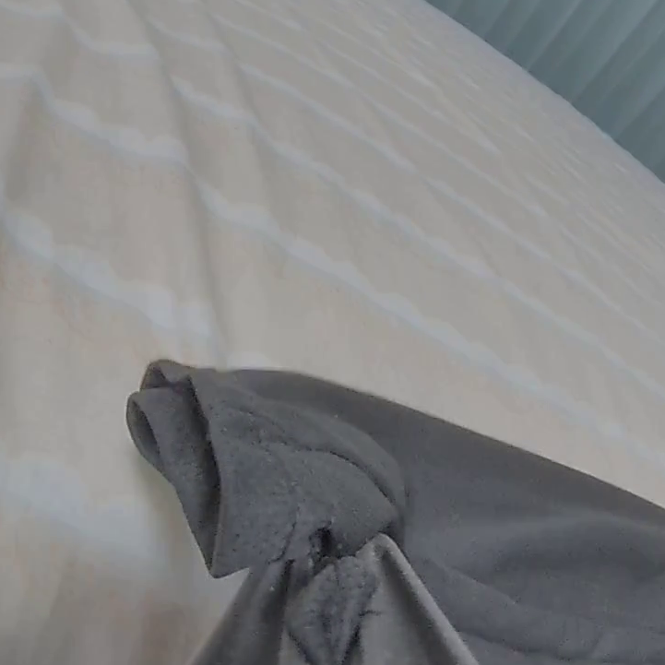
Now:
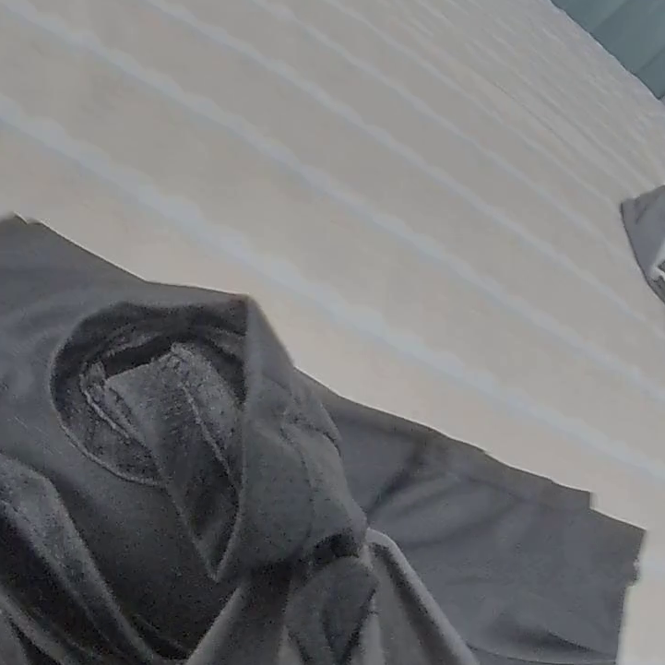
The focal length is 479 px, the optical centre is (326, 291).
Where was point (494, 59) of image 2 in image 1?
[625, 212]
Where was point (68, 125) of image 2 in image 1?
[534, 366]
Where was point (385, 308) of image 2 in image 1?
out of view
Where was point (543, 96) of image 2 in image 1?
[657, 238]
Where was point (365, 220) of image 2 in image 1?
out of view
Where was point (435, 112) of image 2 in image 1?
[640, 286]
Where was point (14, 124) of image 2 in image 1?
[509, 373]
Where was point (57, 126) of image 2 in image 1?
[530, 369]
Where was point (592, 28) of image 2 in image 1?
[614, 133]
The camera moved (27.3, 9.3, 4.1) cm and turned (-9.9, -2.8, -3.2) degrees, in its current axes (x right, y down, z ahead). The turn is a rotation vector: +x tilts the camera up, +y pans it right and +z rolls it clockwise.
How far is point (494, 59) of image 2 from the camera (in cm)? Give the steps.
Match in image 1: (625, 212)
Lens distortion: too large to triangulate
Depth ≈ 54.8 cm
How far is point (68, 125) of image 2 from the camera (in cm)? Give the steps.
Match in image 1: (534, 366)
Lens distortion: too large to triangulate
Depth ≈ 22.8 cm
